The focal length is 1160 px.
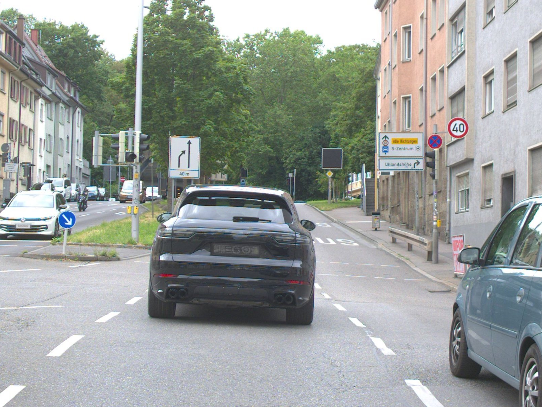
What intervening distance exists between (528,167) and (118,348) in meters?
21.1

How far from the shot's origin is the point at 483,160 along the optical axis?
3621 cm

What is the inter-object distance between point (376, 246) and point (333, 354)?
30.1 meters

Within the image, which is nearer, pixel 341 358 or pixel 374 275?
pixel 341 358

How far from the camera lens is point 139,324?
13.0m

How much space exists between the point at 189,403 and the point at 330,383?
66.0 inches

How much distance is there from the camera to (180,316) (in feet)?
44.9

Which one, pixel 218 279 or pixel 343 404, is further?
pixel 218 279

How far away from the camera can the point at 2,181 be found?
78973 mm

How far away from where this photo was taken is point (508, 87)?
32.8m

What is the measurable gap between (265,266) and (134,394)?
4.45 metres

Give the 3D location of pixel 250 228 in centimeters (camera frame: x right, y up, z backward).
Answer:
(-22, -27, -1268)

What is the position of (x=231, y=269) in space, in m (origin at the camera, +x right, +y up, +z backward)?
(-0.43, -0.70, -12.50)

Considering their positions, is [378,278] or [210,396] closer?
[210,396]

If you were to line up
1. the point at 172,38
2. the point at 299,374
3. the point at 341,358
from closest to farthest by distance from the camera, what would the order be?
the point at 299,374 → the point at 341,358 → the point at 172,38

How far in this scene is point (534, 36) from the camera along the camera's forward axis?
97.5ft

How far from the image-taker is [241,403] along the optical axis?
837 cm

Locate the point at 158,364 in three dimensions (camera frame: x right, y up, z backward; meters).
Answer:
(-0.95, -1.35, -9.85)

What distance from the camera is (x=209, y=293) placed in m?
12.8

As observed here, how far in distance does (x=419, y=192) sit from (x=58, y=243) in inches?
868

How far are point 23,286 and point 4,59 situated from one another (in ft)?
208

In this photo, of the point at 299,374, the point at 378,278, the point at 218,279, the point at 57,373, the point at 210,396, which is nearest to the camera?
the point at 210,396

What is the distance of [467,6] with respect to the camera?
38519mm
